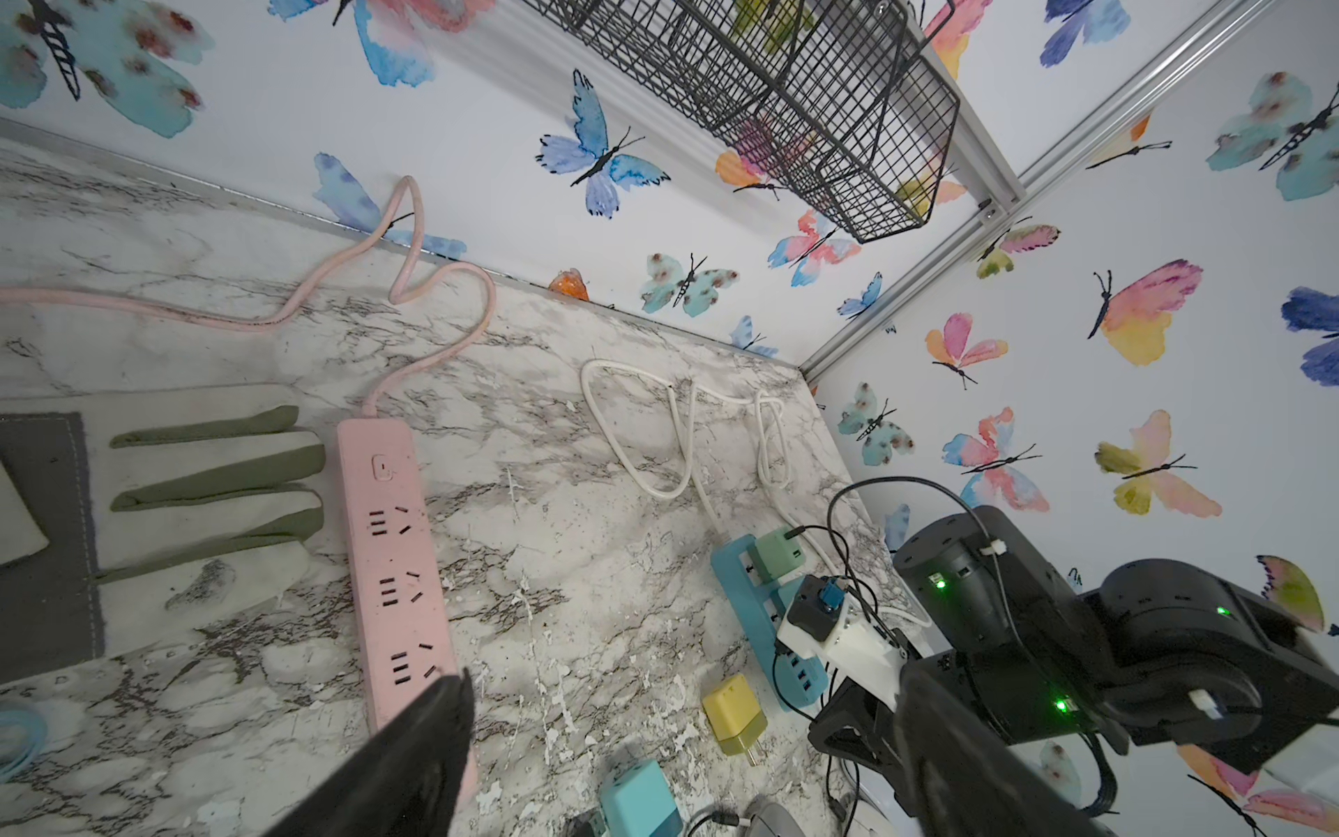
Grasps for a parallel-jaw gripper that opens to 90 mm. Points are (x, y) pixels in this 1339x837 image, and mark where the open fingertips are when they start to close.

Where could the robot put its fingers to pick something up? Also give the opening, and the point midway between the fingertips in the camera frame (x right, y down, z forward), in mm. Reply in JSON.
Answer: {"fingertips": [[322, 569], [439, 548]], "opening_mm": 67, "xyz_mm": [-190, 81, 308]}

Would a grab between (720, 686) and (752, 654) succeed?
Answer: No

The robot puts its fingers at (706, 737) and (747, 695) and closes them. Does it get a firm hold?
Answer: Yes

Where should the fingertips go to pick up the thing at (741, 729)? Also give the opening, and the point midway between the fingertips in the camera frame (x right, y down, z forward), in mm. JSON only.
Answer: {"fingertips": [[730, 781], [736, 666]], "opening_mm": 85, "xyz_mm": [50, 238, 408]}

